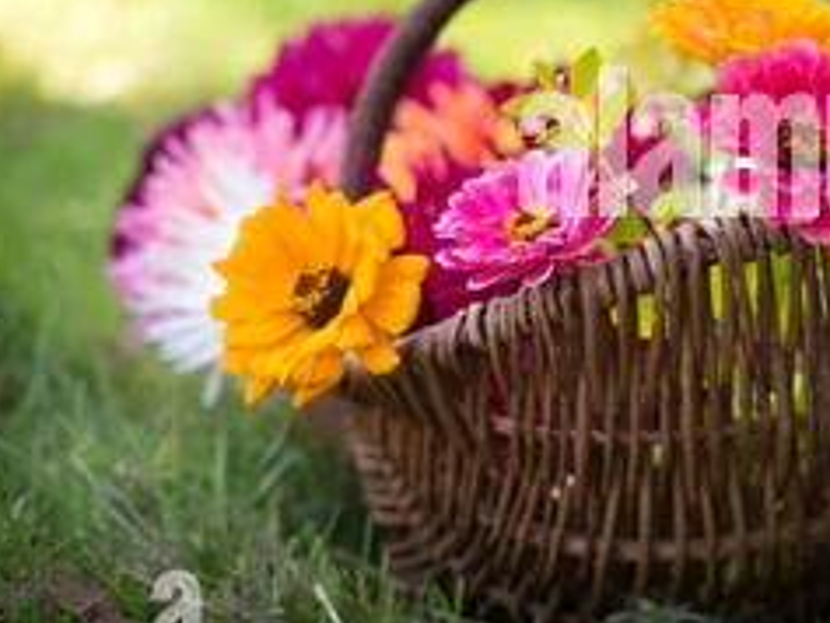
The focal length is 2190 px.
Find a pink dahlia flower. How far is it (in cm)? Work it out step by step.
Location: (208, 215)
Opposite edges: (138, 334), (274, 106)
Size in pixels = sqrt((274 - 138)^2 + (334 - 106)^2) = 265 px
Actual size ≈ 13.1 cm
Distance = focal length * actual size / size in pixels = 2190 * 13.1 / 265 = 108.3 cm
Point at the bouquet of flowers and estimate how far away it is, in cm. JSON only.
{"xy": [646, 155], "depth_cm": 91.8}
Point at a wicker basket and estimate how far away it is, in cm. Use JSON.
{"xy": [691, 393], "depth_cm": 88.4}
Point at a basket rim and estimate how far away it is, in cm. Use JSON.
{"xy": [635, 271], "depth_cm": 86.4}
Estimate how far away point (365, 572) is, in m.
1.001
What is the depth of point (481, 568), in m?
0.970
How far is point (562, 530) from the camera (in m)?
0.924
